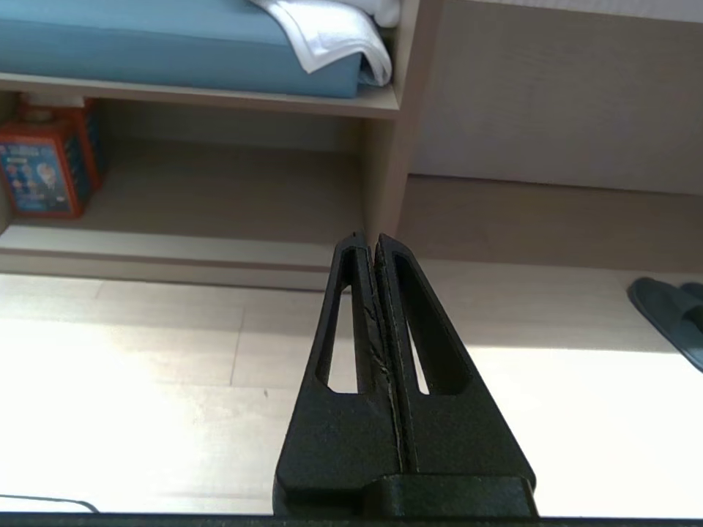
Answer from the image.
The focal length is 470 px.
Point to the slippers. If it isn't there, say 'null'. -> (701,326)
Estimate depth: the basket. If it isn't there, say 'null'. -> null
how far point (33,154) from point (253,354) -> around 593 millimetres
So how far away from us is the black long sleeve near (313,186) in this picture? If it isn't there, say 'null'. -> null
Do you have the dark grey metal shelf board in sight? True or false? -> false
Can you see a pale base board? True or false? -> true
